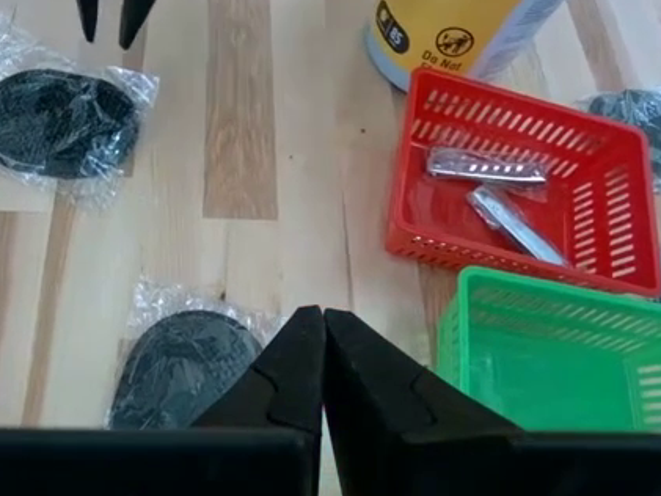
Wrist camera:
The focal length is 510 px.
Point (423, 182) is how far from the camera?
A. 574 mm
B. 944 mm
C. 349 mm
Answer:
C. 349 mm
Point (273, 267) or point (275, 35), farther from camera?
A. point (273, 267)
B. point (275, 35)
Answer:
B. point (275, 35)
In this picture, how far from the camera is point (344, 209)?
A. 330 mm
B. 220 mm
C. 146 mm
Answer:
A. 330 mm
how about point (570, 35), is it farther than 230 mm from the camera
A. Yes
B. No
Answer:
A. Yes
